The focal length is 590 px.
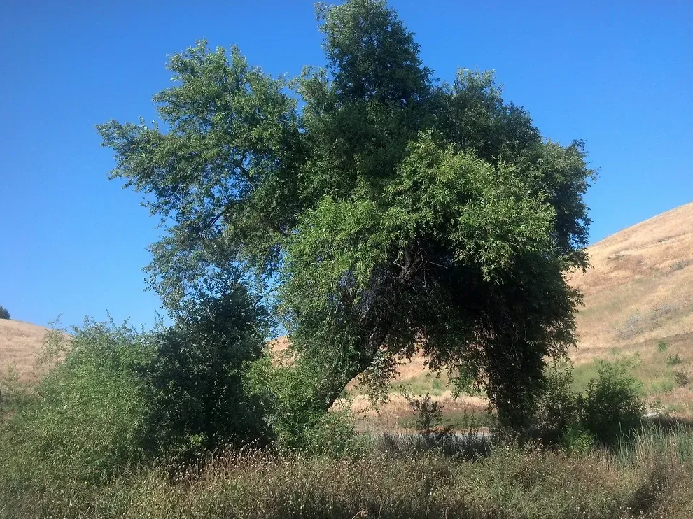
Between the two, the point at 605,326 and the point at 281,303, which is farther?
the point at 605,326

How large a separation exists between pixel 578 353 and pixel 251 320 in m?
35.4

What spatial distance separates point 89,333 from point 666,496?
8862 mm

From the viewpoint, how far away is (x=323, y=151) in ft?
42.5

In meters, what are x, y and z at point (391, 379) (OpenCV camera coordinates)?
(1.07, 2.84, 14.01)

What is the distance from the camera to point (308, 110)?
46.0ft

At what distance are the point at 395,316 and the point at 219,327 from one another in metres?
4.71

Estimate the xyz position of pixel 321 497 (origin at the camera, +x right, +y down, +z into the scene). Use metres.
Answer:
(-0.27, 2.57, 6.40)

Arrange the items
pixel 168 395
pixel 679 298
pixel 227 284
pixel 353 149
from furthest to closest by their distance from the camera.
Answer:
pixel 679 298, pixel 353 149, pixel 227 284, pixel 168 395

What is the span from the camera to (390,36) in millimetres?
14018

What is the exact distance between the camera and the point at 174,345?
838 cm

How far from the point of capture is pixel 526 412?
1336 centimetres

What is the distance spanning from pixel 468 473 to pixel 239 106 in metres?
8.59

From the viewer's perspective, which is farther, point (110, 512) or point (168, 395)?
point (168, 395)

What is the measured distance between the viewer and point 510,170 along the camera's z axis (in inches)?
472

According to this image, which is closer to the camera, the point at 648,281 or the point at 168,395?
the point at 168,395

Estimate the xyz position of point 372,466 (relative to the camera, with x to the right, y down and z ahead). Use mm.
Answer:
(326, 2641, 7573)

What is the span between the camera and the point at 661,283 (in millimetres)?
51937

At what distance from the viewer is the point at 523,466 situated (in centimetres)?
903

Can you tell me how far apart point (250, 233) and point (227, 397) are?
20.2ft

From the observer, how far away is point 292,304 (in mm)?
11187

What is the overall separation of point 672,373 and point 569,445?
17.3m

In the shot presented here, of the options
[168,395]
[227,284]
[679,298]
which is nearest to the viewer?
[168,395]
